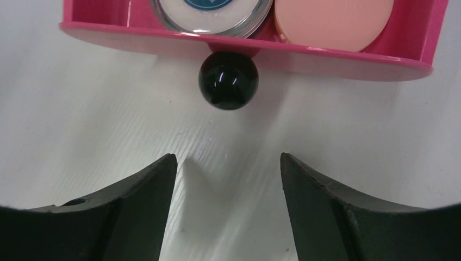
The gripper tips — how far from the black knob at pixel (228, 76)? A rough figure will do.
approximately 6 cm

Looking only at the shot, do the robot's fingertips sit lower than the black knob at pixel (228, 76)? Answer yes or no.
yes

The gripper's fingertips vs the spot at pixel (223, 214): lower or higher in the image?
higher

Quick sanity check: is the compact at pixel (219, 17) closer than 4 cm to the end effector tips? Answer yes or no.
no

